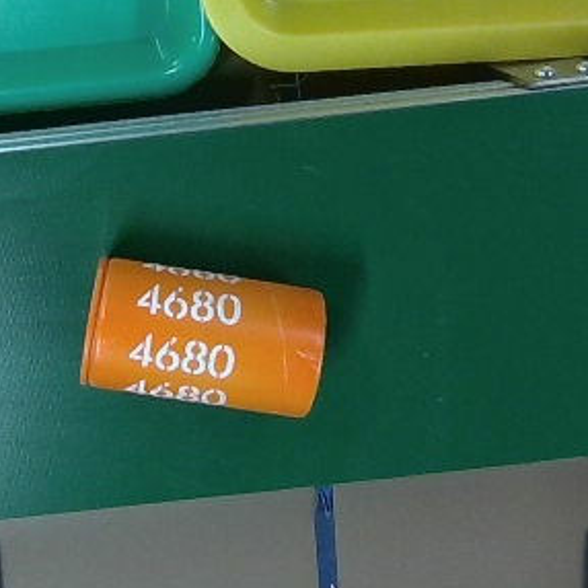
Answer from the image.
[request] How long do you think the orange cylinder @ [196, 336] is? Answer in a sentence.
[reply] The span of the orange cylinder @ [196, 336] along its longest direction is 8.2 centimetres.
[request] How broad is the orange cylinder @ [196, 336]? Answer in a sentence.
[reply] The orange cylinder @ [196, 336] measures 4.5 centimetres across.
[request] What depth would a depth sensor at the camera report for the orange cylinder @ [196, 336]? Answer in a sentence.
[reply] From the viewpoint of this photo, the orange cylinder @ [196, 336] is 32.7 centimetres away.
